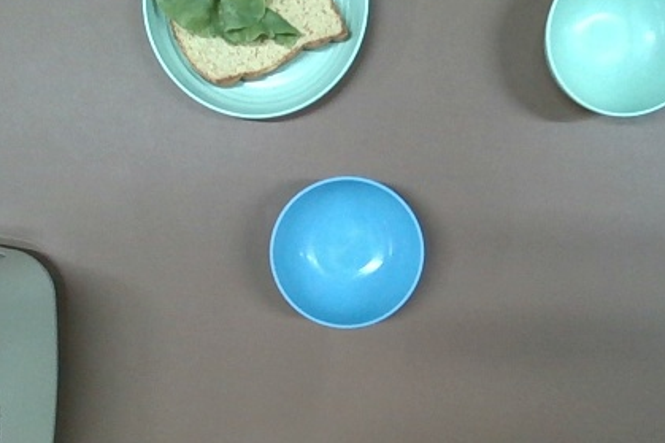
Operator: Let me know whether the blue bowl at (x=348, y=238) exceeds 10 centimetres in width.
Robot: Yes.
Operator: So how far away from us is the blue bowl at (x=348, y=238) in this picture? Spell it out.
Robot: Fifty-eight centimetres.
